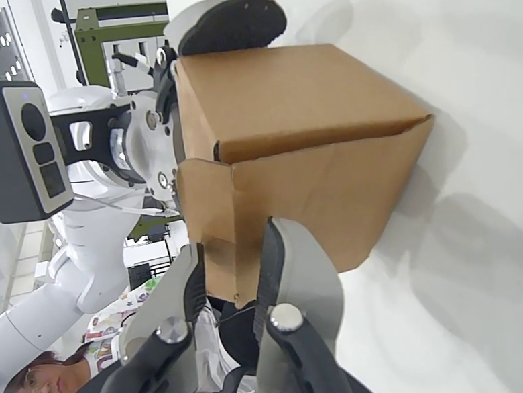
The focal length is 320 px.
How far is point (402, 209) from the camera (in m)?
0.148
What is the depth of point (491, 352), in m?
0.118
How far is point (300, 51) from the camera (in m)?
0.153
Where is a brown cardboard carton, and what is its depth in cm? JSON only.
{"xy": [300, 134], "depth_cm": 10.5}
